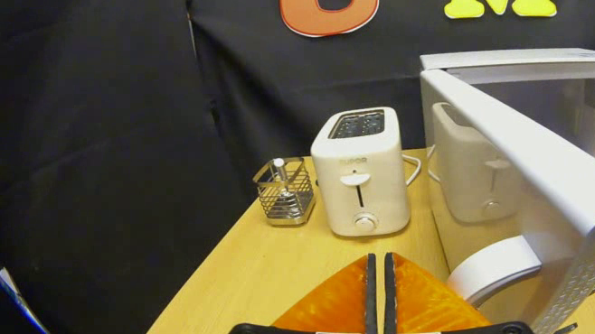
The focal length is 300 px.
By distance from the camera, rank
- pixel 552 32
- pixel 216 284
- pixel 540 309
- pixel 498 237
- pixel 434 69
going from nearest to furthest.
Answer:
pixel 540 309, pixel 498 237, pixel 434 69, pixel 216 284, pixel 552 32

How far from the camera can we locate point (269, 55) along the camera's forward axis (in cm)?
69.6

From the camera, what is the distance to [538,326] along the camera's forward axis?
82 millimetres

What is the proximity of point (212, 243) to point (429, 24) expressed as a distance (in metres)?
0.894

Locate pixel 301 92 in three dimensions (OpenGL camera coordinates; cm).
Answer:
(0.5, 21.3, -71.6)

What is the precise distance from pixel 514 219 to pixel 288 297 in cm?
28.7

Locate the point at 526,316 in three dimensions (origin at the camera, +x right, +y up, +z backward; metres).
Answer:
(0.097, -0.087, -0.087)

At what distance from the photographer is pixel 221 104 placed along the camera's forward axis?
2.536ft

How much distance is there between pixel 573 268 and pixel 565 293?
0.95 inches

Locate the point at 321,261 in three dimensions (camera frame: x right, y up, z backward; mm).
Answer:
(25, -143, -370)

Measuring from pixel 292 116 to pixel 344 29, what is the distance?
28.6cm

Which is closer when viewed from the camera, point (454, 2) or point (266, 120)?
point (454, 2)

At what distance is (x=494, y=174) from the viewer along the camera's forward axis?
0.398 feet

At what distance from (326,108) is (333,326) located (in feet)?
2.210

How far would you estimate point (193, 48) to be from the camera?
27.72 inches

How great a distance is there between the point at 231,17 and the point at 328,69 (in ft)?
1.069

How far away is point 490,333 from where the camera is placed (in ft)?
0.186

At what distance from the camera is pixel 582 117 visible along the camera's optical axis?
29.2 cm

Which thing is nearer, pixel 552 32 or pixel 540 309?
pixel 540 309

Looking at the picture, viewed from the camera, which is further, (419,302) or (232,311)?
(232,311)

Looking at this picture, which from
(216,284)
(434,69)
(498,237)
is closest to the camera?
(498,237)

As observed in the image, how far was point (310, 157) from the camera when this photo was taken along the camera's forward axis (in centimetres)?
73.2

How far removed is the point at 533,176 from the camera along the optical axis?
82 millimetres
